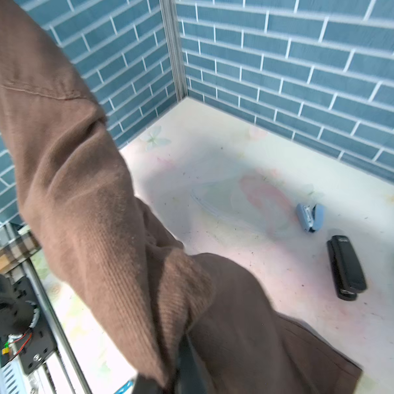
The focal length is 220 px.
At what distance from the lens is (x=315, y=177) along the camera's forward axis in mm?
592

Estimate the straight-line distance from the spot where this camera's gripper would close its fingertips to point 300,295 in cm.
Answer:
42.3

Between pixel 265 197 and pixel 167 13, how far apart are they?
1.873 feet

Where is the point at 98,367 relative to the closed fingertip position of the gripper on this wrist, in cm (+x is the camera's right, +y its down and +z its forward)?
(-17.0, 24.8, 29.1)

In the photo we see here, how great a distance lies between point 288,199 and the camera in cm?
56.2

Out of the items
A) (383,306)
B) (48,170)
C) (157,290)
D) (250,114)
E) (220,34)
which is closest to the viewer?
(157,290)

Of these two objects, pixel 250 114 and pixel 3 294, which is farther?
pixel 250 114

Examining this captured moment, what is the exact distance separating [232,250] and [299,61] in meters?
0.445

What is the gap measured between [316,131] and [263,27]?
27.7cm

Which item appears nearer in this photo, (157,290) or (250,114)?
(157,290)

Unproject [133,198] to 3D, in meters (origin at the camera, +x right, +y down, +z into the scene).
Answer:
(-0.039, 0.002, 0.132)

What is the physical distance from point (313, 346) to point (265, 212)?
0.834 ft

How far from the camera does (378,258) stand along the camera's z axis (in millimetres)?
473

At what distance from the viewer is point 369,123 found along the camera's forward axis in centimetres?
54.8

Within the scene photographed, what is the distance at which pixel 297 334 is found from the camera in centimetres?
40.1

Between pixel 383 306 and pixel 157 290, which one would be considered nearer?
pixel 157 290

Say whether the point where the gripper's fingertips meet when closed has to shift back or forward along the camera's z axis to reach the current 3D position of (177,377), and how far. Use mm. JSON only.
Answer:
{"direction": "back", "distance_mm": 28}

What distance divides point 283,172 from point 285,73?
23.5cm

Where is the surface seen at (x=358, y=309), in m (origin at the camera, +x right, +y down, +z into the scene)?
(0.274, 0.184, 0.424)

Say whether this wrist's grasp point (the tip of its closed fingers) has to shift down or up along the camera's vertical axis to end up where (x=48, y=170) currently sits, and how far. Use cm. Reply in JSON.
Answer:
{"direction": "up", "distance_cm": 7.2}

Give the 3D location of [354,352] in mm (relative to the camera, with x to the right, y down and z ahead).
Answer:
(249, 235, 390)

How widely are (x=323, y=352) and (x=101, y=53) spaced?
0.774 m

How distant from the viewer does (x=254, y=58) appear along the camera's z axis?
64.3 centimetres

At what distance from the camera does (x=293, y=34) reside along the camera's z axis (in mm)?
545

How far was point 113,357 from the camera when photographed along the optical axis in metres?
0.391

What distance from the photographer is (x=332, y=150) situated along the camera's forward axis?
64.7 cm

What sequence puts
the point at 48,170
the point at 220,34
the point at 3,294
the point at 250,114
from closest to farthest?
1. the point at 48,170
2. the point at 3,294
3. the point at 220,34
4. the point at 250,114
